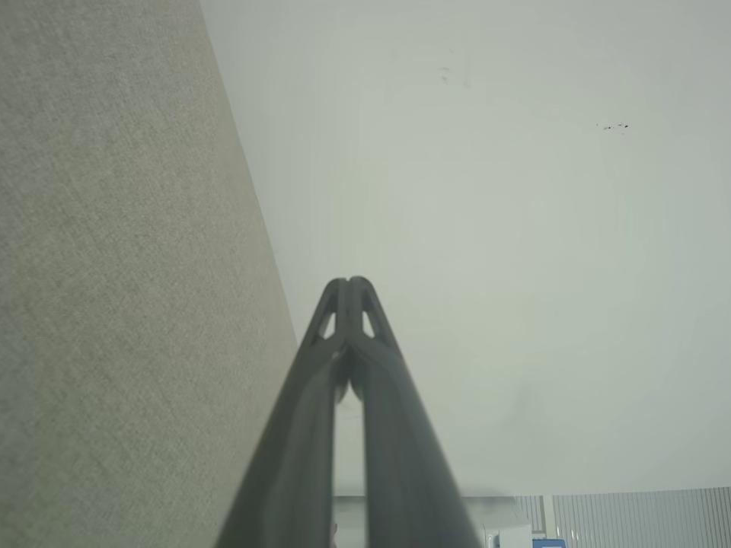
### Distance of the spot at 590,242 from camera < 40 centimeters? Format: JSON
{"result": false}

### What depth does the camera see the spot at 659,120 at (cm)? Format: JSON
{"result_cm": 55.4}

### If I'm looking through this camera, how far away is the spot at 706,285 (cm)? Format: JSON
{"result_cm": 72.5}

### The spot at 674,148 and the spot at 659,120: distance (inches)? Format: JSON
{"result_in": 2.3}

